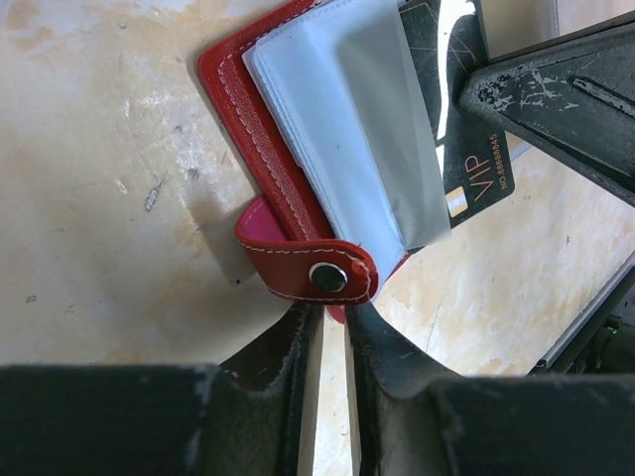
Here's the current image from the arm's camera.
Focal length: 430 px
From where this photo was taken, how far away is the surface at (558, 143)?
Somewhere near 0.148 metres.
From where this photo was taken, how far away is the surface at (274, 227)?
Somewhere near 0.132 metres.
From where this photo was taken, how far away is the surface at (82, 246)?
Somewhere near 0.104 metres.
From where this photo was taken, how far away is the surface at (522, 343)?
Somewhere near 0.282 metres.
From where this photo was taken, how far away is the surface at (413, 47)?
Somewhere near 0.138 metres.
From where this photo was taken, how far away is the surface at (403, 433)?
Somewhere near 0.047 metres.
